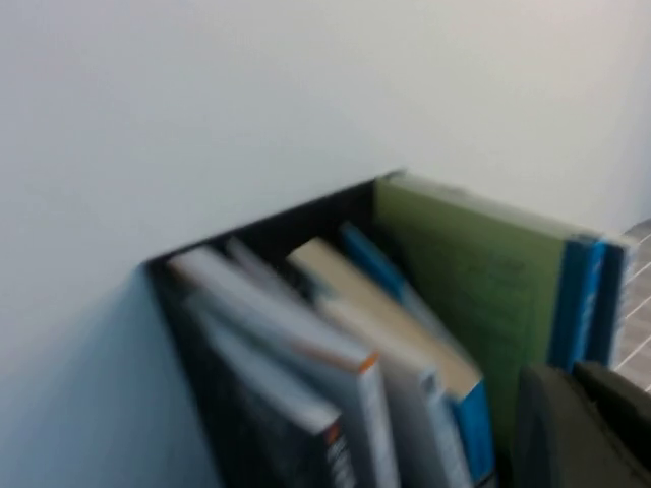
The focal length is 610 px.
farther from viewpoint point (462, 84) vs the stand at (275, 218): Point (462, 84)
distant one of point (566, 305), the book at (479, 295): The book at (479, 295)
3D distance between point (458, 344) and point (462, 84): 0.255m
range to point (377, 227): 0.544m
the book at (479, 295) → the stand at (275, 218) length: 0.173m
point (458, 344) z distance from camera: 0.527m
